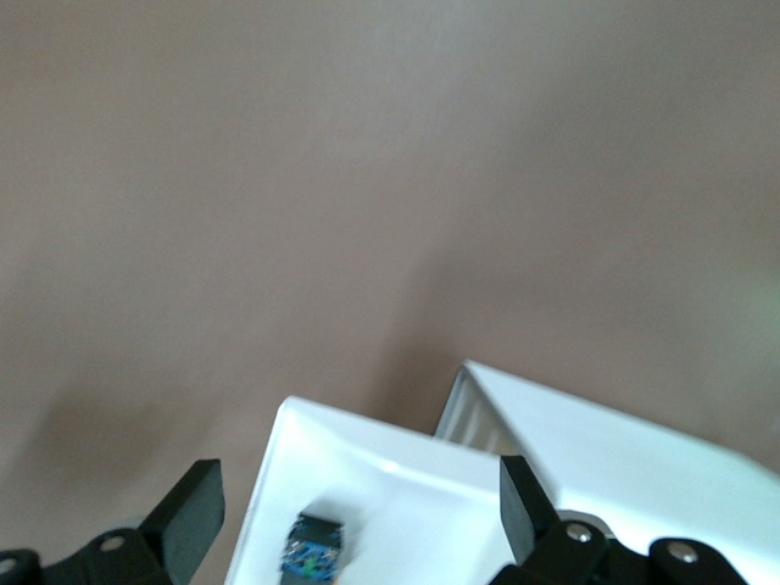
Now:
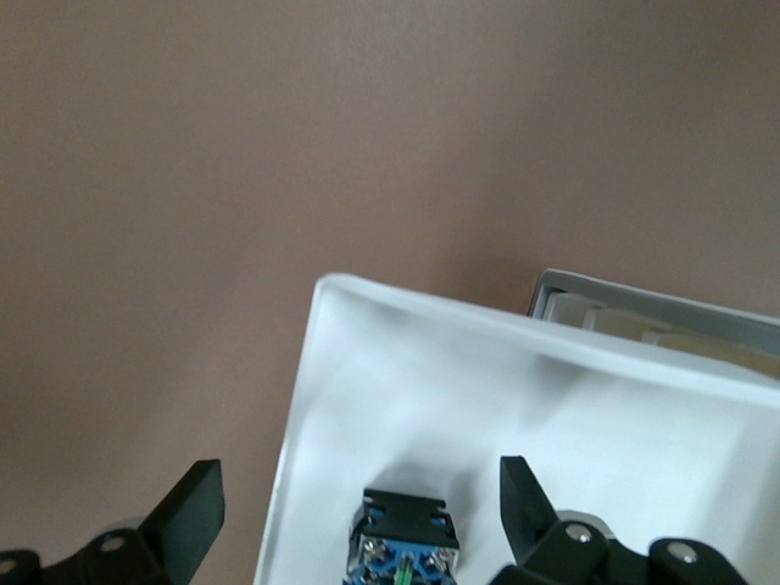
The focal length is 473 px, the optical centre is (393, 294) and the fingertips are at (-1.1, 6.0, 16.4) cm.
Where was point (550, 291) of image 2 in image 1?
[463, 378]
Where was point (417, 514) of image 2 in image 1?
[324, 530]
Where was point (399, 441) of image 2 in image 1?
[322, 488]
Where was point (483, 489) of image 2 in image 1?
[364, 520]
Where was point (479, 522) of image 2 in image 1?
[360, 539]
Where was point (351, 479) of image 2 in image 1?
[292, 508]
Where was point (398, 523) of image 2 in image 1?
[313, 533]
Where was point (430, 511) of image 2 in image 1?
[332, 529]
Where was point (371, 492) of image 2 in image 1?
[302, 515]
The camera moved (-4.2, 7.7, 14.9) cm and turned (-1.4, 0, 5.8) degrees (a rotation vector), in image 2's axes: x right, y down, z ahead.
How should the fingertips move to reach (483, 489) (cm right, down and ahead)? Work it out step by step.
In image 1: (364, 520)
Lens distortion: small
Corrected for the turn = (364, 520) rotated by (1.4, 0, -5.8) degrees = (386, 508)
Shift in x = 386 - 483 = -97 px
Pixels from centre = 386 - 393 = -7 px
Depth = (focal length * move right - pixels from centre * move ahead) / shift = (473 * (-4.2) - (-7) * 14.9) / (-97) = (-1986.6 - (-104.3)) / (-97) = -1882.3 / (-97) = 19.4 cm
Right of the camera = (x - centre x) * depth / focal length = (483 - 393) * 19.4 / 473 = 3.7 cm
Down from the camera = (y - centre y) * depth / focal length = (489 - 294) * 19.4 / 473 = 8.0 cm
From the fingertips = (right, down, depth) - fingertips = (3.7, 8.0, 19.4) - (-1.1, 6.0, 16.4) = (4.8, 2.0, 3.0) cm
If I closed now, would that point be between the fingertips? no
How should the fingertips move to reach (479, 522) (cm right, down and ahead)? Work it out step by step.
In image 1: (360, 539)
Lens distortion: small
Corrected for the turn = (360, 539) rotated by (1.4, 0, -5.8) degrees = (384, 527)
Shift in x = 384 - 479 = -95 px
Pixels from centre = 384 - 393 = -9 px
Depth = (focal length * move right - pixels from centre * move ahead) / shift = (473 * (-4.2) - (-9) * 14.9) / (-95) = (-1986.6 - (-134.1)) / (-95) = -1852.5 / (-95) = 19.5 cm
Right of the camera = (x - centre x) * depth / focal length = (479 - 393) * 19.5 / 473 = 3.5 cm
Down from the camera = (y - centre y) * depth / focal length = (522 - 294) * 19.5 / 473 = 9.4 cm
From the fingertips = (right, down, depth) - fingertips = (3.5, 9.4, 19.5) - (-1.1, 6.0, 16.4) = (4.6, 3.4, 3.1) cm
If I closed now, would that point be between the fingertips? no
